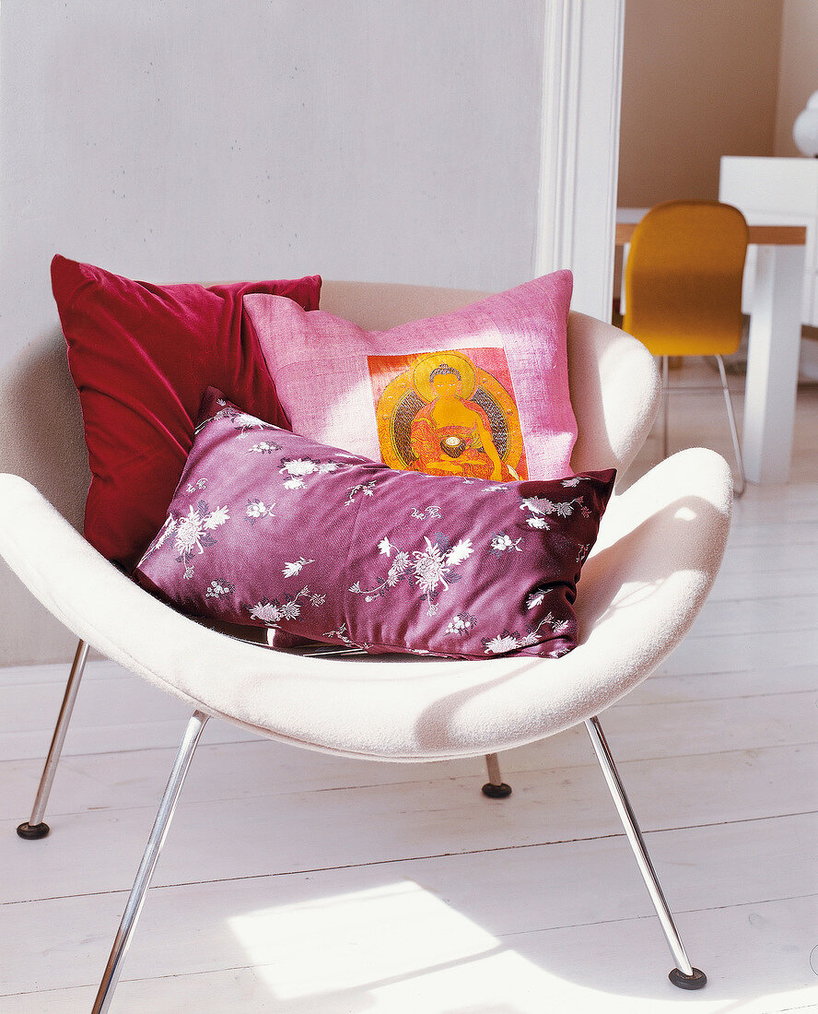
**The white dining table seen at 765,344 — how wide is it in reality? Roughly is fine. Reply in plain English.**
About 70 centimetres.

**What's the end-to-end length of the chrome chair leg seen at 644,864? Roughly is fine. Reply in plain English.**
Around 35 centimetres long.

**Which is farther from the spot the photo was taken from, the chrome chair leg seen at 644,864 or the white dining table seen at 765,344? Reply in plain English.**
The white dining table is further.

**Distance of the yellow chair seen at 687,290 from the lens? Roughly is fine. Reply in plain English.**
Its depth is about 439 centimetres.

